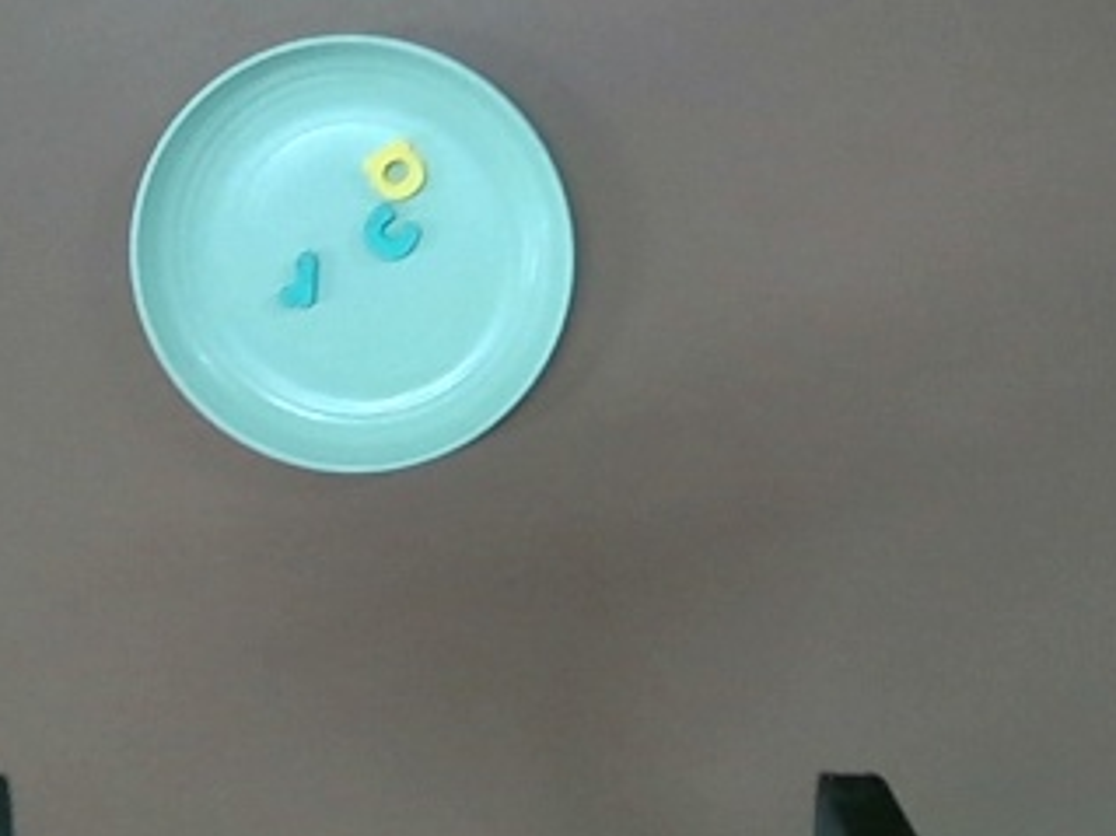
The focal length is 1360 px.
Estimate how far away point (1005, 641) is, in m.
0.67
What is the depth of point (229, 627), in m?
0.66
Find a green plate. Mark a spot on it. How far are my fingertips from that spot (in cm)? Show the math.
Where the fingertips would meet: at (419, 804), depth: about 16.4 cm
Green plate: at (250, 400), depth: about 62.1 cm
Ahead = object depth - fingertip depth = 62.1 - 16.4 = 45.7 cm
Right of the fingertips: about -10.6 cm
Down from the fingertips: about -1.2 cm
Distance = sqrt(ahead^2 + right^2 + down^2) = sqrt(45.7^2 + (-10.6)^2 + (-1.2)^2) = 46.9 cm
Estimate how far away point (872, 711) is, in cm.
67.2
